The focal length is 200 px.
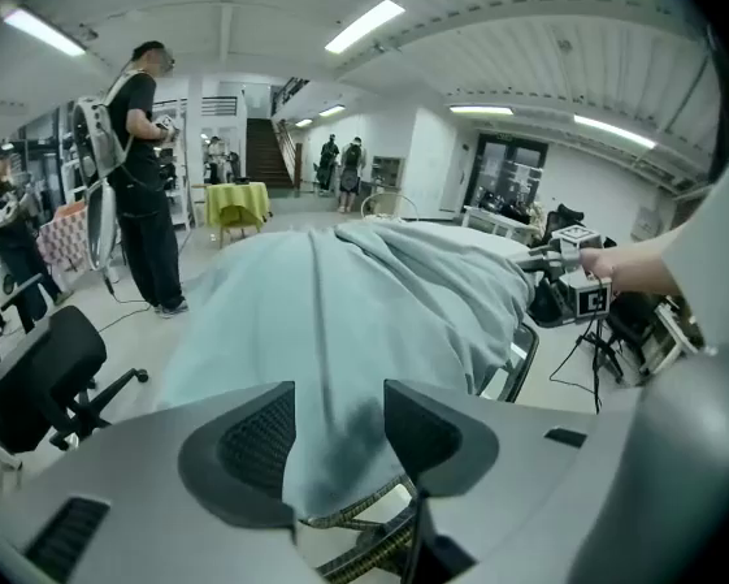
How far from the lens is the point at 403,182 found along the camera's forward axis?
3.616 metres

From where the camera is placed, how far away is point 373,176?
408.7cm

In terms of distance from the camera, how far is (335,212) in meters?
3.941

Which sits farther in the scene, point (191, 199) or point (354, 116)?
point (354, 116)

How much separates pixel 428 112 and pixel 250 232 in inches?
158.52

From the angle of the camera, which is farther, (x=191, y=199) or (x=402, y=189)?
(x=402, y=189)

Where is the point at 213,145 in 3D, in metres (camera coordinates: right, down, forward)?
(-4.129, -4.141, 3.709)

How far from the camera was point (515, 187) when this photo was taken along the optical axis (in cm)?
402.0

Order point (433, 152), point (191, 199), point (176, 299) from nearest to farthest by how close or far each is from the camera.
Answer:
point (176, 299) → point (191, 199) → point (433, 152)

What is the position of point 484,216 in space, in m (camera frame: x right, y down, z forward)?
(1.236, -0.757, 1.790)

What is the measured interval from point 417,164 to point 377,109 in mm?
1707

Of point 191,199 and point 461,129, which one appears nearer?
point 191,199

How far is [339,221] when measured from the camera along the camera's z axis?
3.371 meters

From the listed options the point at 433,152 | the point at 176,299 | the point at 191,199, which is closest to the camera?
the point at 176,299

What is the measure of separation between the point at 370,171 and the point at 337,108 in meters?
2.015

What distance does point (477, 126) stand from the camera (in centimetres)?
370.6

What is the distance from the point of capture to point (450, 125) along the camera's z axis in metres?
3.443

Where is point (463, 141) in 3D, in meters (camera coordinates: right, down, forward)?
(2.546, -3.704, 3.912)

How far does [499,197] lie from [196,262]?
3.754 m

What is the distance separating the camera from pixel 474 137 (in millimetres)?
4073

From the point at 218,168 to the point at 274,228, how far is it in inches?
156.86

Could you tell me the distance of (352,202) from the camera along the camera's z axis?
400.0 centimetres

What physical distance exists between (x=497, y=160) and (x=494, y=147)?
371 millimetres
